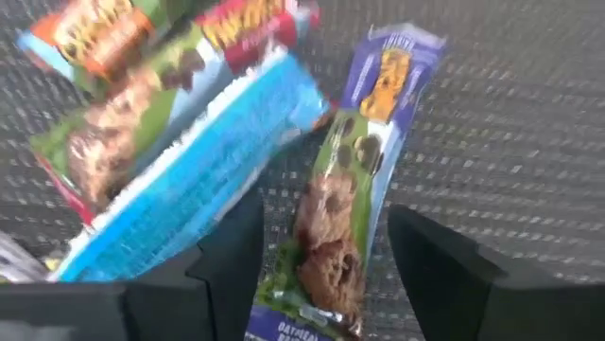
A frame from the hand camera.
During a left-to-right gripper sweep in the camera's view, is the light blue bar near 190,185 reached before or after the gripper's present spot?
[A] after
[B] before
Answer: [B]
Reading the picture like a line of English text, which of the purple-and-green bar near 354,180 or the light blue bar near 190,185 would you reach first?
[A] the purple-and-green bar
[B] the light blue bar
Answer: [B]
